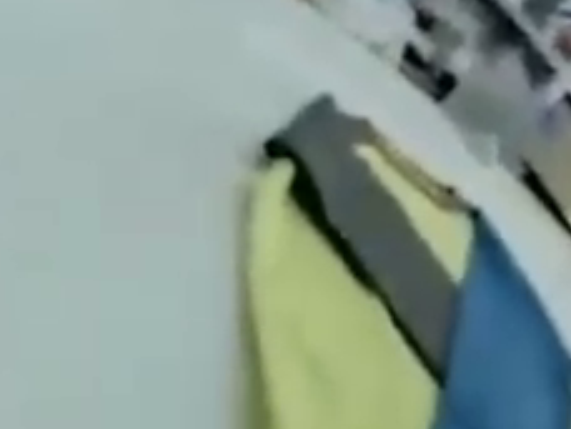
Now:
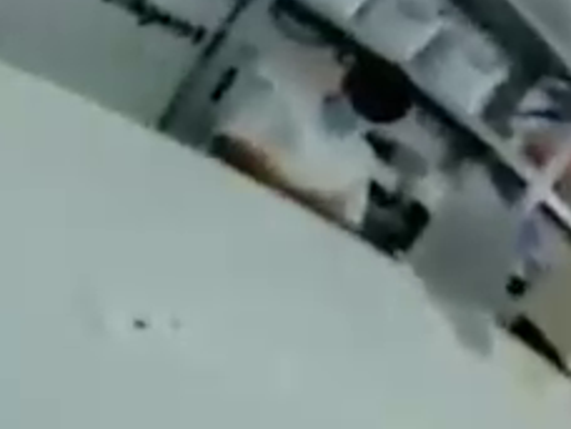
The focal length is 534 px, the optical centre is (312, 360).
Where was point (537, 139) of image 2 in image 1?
[570, 35]
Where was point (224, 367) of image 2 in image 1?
[294, 58]
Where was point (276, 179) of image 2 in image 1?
hidden
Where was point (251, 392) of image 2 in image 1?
[311, 73]
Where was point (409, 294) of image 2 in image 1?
[428, 107]
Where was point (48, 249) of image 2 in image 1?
out of view
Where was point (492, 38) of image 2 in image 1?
out of view
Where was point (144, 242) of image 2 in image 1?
out of view
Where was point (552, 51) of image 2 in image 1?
out of view
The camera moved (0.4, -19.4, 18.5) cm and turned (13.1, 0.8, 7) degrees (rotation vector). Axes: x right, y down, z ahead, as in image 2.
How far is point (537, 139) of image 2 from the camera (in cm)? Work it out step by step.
Same point in image 1: (570, 35)
Lens distortion: too large to triangulate
Estimated depth ≈ 256.6 cm
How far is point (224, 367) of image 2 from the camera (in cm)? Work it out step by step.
Same point in image 1: (294, 58)
Lens distortion: too large to triangulate
Estimated depth ≈ 36.6 cm
